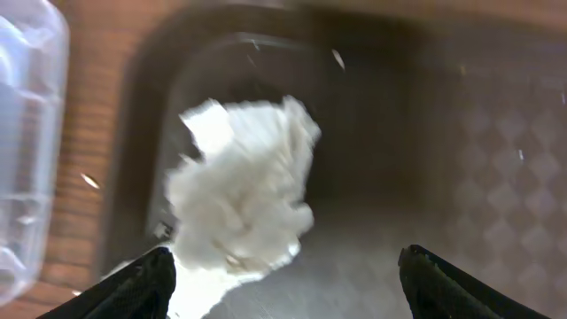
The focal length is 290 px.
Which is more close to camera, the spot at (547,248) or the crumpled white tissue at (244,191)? The crumpled white tissue at (244,191).
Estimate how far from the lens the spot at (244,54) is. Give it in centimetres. 13.4 centimetres.
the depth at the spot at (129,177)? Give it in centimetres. 13.2 centimetres.
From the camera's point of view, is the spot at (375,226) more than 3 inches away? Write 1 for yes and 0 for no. 1
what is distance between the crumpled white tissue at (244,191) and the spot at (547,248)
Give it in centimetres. 14.6 centimetres.
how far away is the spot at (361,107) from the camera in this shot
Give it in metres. 0.135 metres.
